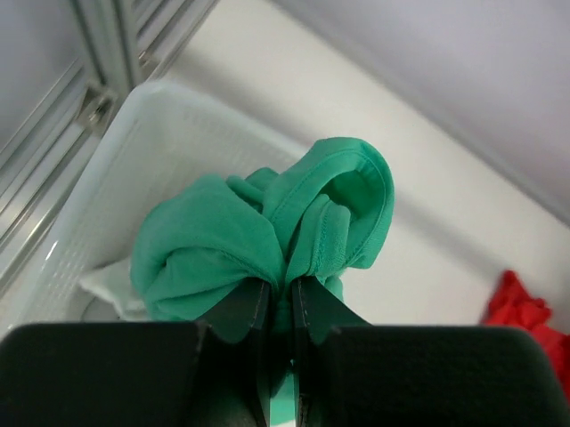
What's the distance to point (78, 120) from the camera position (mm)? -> roughly 395 mm
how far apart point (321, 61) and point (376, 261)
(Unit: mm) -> roughly 327 mm
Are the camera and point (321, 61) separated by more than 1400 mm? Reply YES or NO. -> NO
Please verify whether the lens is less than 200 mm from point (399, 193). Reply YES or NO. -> NO
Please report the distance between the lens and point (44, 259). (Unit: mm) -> roughly 306 mm
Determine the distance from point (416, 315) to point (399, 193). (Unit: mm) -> roughly 197 mm
